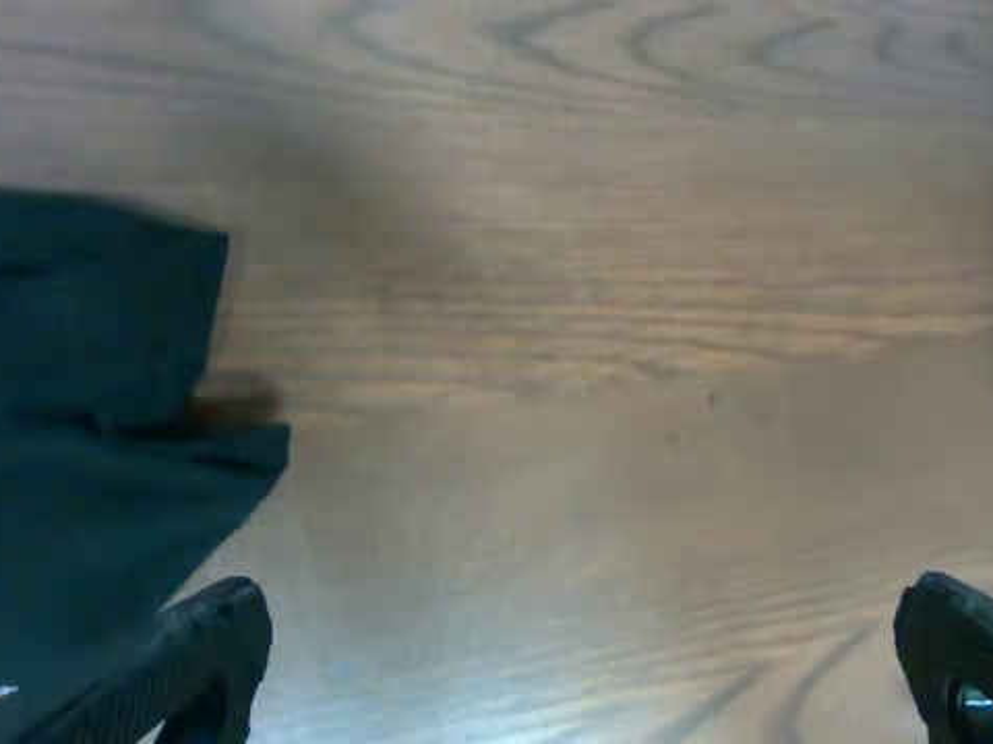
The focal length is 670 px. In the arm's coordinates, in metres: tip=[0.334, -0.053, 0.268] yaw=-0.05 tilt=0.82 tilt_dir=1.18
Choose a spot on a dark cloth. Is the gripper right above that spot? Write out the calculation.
Dark cloth: at (87, 492)
Spot straight below the gripper: (400, 587)
Offset right in the picture ≈ -0.129 m
Offset up in the picture ≈ 0.035 m
Picture right, in the arm's axes = (cos(yaw), sin(yaw)) = (cos(-0.05), sin(-0.05)) = (0.999, -0.050)
Picture up, in the arm's axes = (-sin(yaw), cos(yaw)) = (0.050, 0.999)
Move = offset right × picture right + offset up × picture up = -0.129 × (0.999, -0.050) + 0.035 × (0.050, 0.999) = (-0.127, 0.041) m
Goal = tip + move = (0.334, -0.053) + (-0.127, 0.041) = (0.207, -0.012) m
Distance to move = √((-0.127)² + 0.041²) = 0.133 m
Lined up (within 0.02 m)? 0.133 ≥ 0.02, so no
